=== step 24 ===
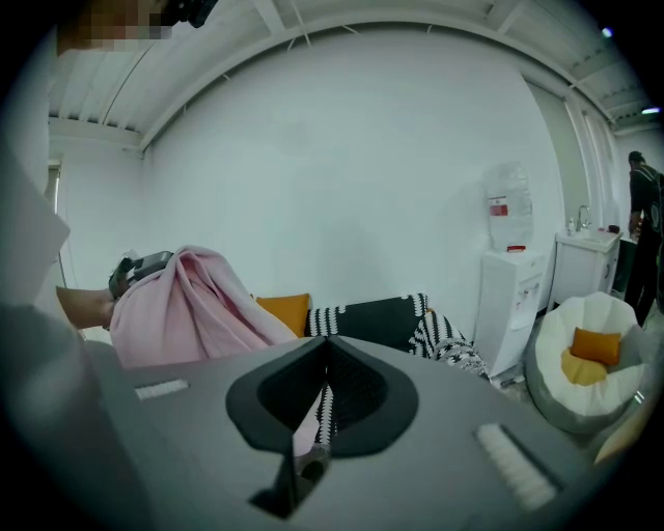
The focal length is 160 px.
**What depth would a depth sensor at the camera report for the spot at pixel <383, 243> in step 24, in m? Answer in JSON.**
{"result_m": 0.965}

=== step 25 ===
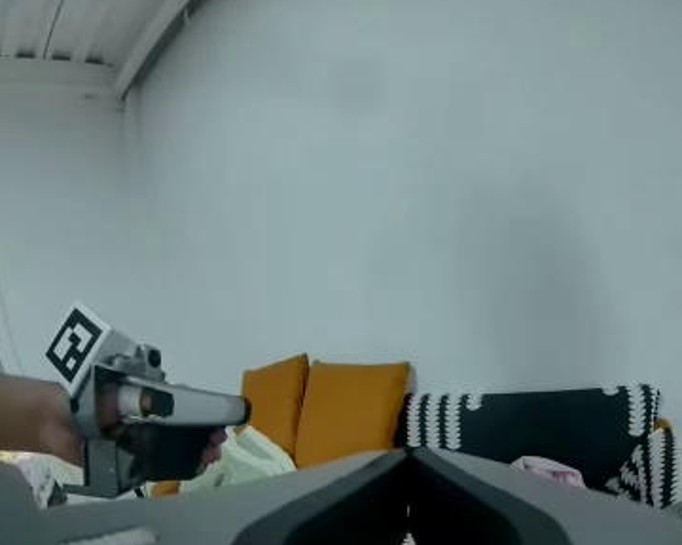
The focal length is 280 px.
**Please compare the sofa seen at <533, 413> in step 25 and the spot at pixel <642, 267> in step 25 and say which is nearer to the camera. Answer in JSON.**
{"result": "spot at pixel <642, 267> in step 25"}

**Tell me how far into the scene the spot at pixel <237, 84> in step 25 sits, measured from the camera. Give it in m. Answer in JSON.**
{"result_m": 1.376}

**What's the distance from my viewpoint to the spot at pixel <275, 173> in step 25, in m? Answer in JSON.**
{"result_m": 1.246}

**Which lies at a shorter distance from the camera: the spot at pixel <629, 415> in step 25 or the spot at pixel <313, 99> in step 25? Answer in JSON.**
{"result": "spot at pixel <629, 415> in step 25"}

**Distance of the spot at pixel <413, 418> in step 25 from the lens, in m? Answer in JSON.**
{"result_m": 0.902}

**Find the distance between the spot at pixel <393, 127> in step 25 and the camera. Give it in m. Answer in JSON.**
{"result_m": 0.903}

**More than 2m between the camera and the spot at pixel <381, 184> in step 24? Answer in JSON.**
{"result": false}

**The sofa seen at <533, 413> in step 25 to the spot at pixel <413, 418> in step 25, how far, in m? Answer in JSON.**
{"result_m": 0.415}

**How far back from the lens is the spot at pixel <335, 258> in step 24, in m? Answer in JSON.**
{"result_m": 1.041}

